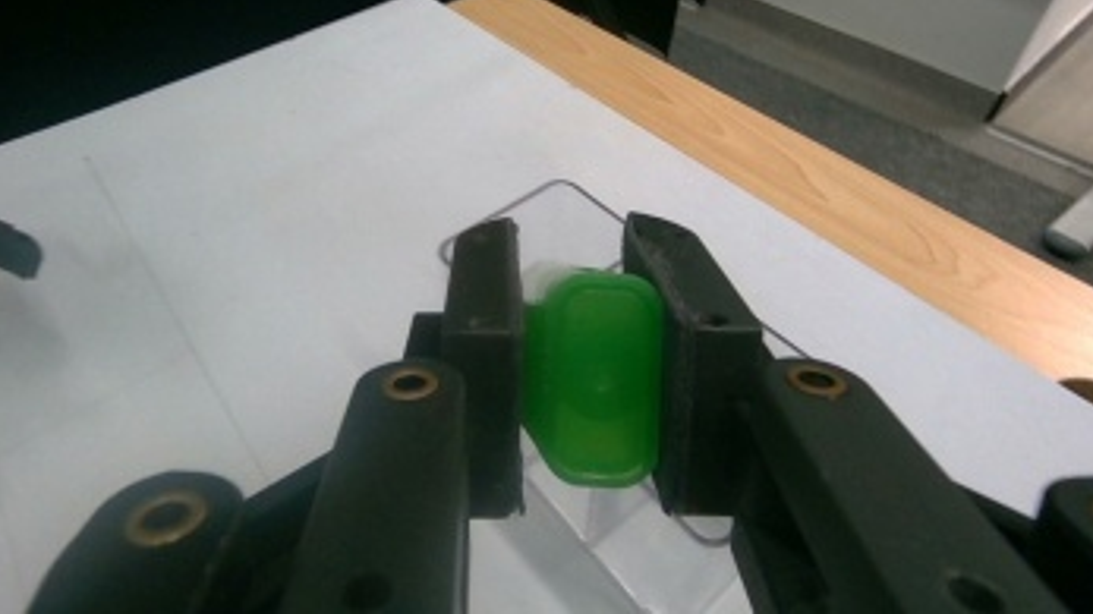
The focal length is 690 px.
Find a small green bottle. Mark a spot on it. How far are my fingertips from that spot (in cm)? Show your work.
Where the fingertips would meet: pixel (563, 275), depth ~ 11.2 cm
Small green bottle: pixel (596, 379), depth ~ 8.6 cm
Ahead = object depth - fingertip depth = 8.6 - 11.2 = -2.6 cm
Right of the fingertips ~ 0.2 cm
Down from the fingertips ~ 1.2 cm
Straight-line distance = sqrt(ahead**2 + right**2 + down**2) = sqrt((-2.6)**2 + 0.2**2 + 1.2**2) = 2.9 cm
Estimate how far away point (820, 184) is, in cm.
43.4
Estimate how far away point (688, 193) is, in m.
0.41
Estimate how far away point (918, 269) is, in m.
0.38
